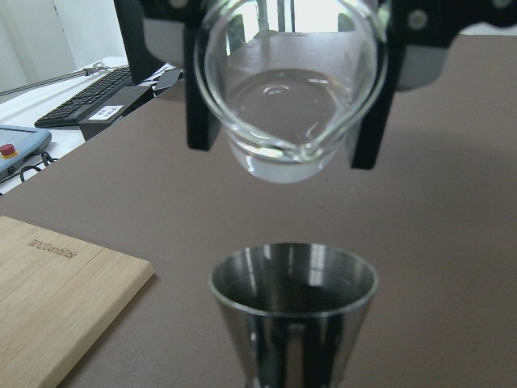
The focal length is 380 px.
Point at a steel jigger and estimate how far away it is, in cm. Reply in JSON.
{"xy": [295, 300], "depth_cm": 11.8}
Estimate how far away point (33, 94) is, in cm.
120.1
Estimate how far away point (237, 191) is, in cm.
50.4
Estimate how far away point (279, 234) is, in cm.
42.9
